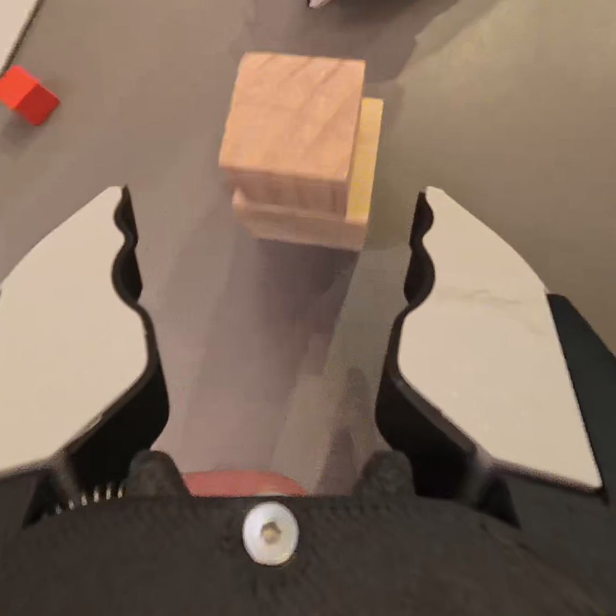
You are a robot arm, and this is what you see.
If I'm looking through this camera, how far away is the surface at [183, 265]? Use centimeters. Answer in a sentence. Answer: The depth is 21.5 centimeters.
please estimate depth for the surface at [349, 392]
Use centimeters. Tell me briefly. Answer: Approximately 20.6 centimeters.
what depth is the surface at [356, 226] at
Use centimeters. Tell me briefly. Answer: Around 16.0 centimeters.
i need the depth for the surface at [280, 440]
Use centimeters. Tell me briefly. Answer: Maybe 20.6 centimeters.
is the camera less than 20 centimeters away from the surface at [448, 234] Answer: Yes.
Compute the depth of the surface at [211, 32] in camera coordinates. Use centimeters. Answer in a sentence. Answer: It's 22.3 centimeters away.
